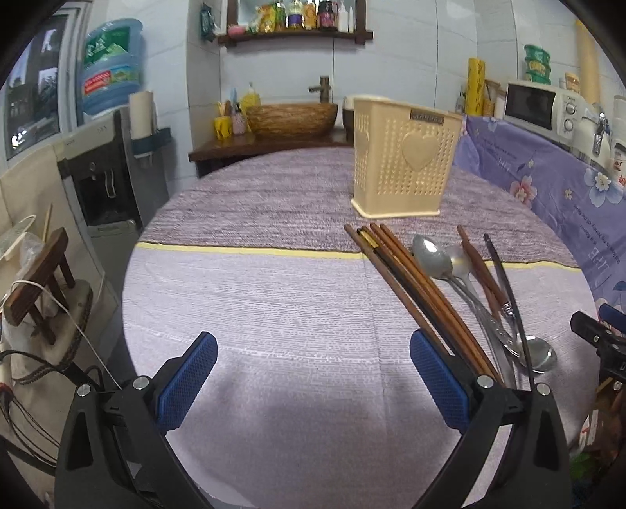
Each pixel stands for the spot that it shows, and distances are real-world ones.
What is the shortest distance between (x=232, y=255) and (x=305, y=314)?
4.37 inches

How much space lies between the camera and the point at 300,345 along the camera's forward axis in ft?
0.537

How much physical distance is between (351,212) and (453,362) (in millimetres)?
272

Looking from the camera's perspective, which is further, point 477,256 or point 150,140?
point 150,140

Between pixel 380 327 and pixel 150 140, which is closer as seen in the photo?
pixel 380 327

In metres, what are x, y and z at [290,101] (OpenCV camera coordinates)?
(-0.121, -0.846, 1.052)

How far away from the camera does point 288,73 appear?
0.948 m

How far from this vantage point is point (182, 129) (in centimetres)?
75.3

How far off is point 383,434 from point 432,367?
2.56 inches

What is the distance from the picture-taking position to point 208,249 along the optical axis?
0.839 ft

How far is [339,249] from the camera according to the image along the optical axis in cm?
25.6

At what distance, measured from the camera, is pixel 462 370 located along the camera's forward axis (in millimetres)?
69

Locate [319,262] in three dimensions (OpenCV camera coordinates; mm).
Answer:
(5, 0, 238)

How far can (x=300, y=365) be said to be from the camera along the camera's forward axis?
15.1 centimetres

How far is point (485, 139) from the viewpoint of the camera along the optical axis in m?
0.799

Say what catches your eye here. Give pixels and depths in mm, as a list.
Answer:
- chopsticks (414, 289): 201 mm
- holder (403, 160): 264 mm

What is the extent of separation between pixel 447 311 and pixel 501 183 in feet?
3.101

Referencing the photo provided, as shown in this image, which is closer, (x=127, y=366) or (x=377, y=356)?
(x=377, y=356)
